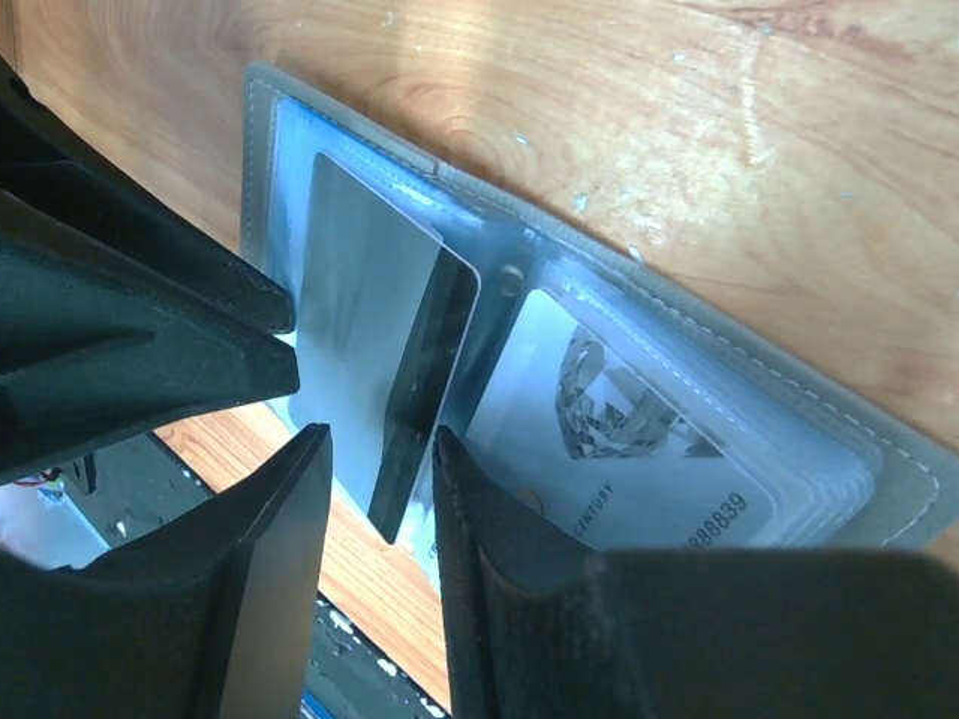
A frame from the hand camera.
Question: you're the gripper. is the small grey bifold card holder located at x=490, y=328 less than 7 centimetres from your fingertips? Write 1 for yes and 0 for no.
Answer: 1

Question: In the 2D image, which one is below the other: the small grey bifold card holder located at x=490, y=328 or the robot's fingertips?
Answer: the robot's fingertips

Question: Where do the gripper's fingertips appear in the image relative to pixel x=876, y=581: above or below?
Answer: above

